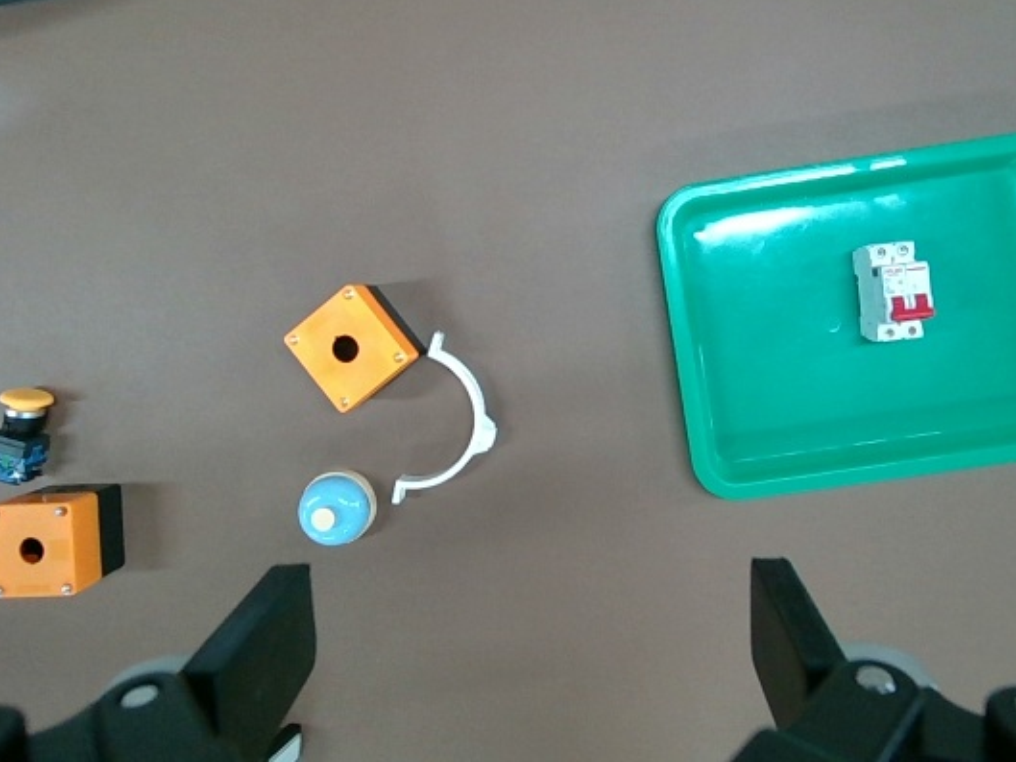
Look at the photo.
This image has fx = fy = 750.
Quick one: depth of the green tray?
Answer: 63.7 cm
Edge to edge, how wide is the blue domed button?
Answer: 6.3 cm
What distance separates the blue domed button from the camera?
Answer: 62.5 cm
